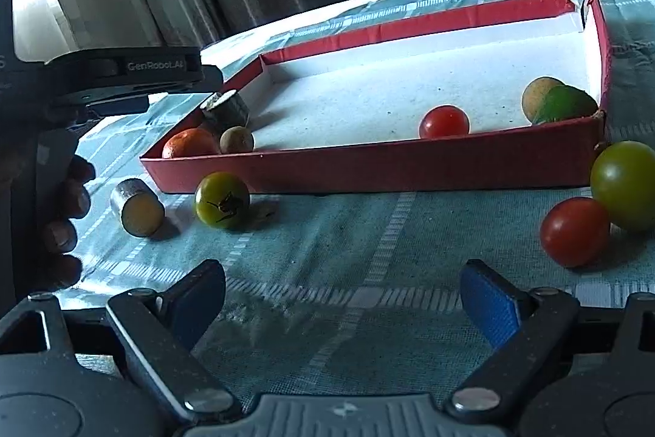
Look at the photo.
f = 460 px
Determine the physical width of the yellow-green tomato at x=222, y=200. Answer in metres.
0.033
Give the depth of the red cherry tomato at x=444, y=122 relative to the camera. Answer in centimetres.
23.9
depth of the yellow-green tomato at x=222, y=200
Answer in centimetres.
25.2
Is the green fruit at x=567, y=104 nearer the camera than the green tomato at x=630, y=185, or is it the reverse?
green tomato
